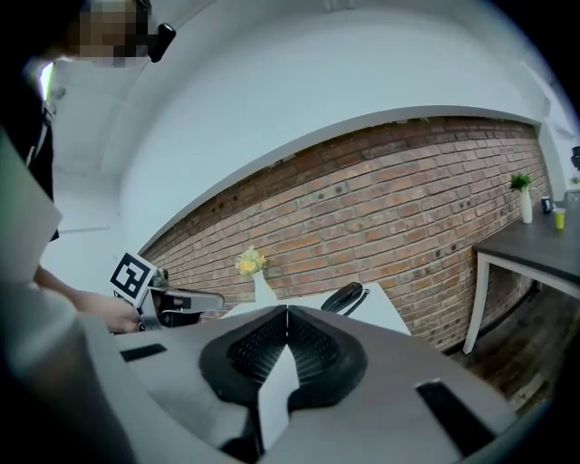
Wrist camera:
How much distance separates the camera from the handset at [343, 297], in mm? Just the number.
438

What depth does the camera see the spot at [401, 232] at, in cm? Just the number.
49.3

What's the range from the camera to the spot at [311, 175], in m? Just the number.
0.590

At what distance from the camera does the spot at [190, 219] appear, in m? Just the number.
0.855

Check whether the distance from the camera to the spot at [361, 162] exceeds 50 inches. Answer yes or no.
no

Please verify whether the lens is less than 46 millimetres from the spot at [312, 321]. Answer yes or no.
no

